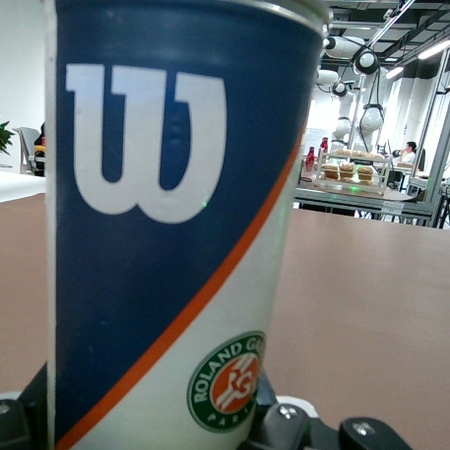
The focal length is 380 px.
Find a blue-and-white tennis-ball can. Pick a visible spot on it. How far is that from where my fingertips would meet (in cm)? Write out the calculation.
Where the fingertips would meet: at (155, 384), depth ≈ 16.4 cm
Blue-and-white tennis-ball can: at (176, 236), depth ≈ 7.8 cm
Forward = object depth - fingertip depth = 7.8 - 16.4 = -8.6 cm
Right of the fingertips ≈ 1.0 cm
Down from the fingertips ≈ -6.3 cm
Distance = √(forward² + right² + down²) = √((-8.6)² + 1.0² + (-6.3)²) = 10.7 cm
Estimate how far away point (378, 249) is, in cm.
75.6
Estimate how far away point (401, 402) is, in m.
0.290
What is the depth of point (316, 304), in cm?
45.5
